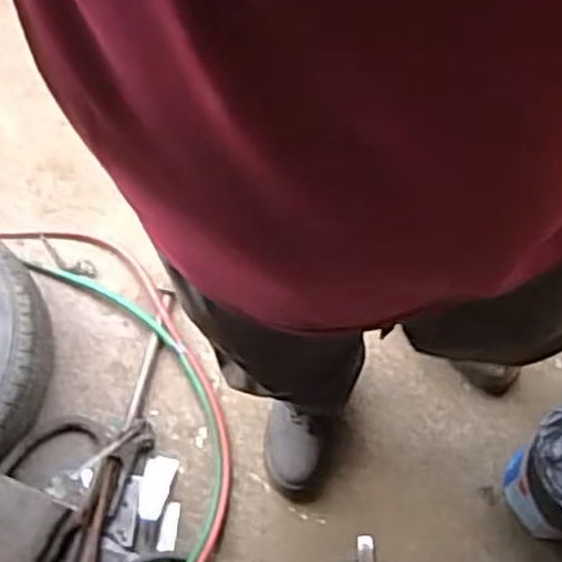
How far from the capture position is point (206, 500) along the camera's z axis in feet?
4.287

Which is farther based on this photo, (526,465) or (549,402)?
(549,402)

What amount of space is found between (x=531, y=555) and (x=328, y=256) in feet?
3.515

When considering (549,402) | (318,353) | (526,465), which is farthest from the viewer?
(549,402)

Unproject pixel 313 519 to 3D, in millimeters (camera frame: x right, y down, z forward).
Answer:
(56, 401, 1285)

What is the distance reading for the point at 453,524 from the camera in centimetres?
125.6

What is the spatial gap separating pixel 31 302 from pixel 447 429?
0.744 metres

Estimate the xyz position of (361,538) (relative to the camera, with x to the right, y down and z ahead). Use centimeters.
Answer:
(13.4, 42.8, 126.8)

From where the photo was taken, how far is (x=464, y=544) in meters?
1.240

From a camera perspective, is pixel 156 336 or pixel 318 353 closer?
pixel 318 353

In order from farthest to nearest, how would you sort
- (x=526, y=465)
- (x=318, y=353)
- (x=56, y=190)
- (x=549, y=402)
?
(x=56, y=190)
(x=549, y=402)
(x=526, y=465)
(x=318, y=353)

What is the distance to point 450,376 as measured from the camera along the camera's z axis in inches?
54.51

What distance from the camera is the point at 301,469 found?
1.266 m

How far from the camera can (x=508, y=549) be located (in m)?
1.259

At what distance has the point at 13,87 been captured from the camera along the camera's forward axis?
164.1 cm

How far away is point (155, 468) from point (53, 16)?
1102mm

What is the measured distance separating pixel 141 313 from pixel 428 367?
533 millimetres

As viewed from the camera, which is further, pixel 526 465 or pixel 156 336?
pixel 156 336

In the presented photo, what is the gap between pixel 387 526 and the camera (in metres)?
1.270

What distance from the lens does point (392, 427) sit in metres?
1.330

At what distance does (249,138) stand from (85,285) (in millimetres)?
1223

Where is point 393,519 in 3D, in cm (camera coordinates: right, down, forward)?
(18.7, 39.8, 127.2)

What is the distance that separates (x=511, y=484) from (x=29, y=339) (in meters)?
0.829
